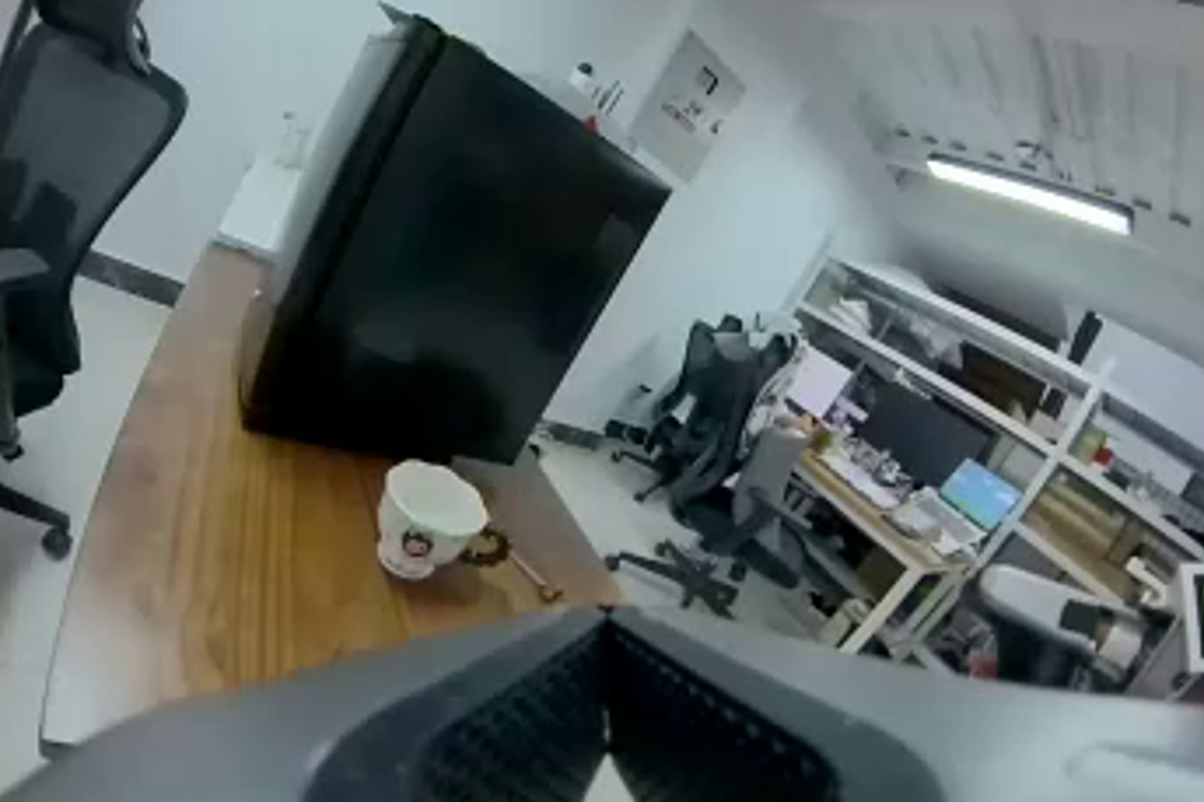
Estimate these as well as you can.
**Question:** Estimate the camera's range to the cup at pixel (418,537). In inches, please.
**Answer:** The cup at pixel (418,537) has a depth from the camera of 18.0 in.

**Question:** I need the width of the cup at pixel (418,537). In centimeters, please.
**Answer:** The estimated width of the cup at pixel (418,537) is 10.6 cm.

